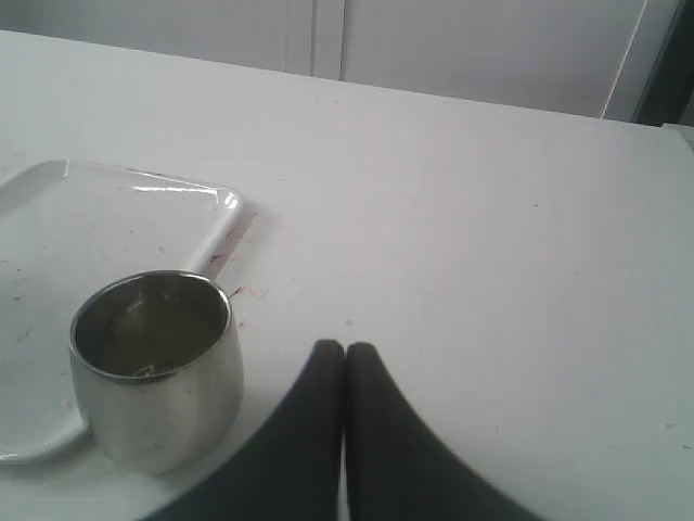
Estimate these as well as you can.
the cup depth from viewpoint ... 290 mm
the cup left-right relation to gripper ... left
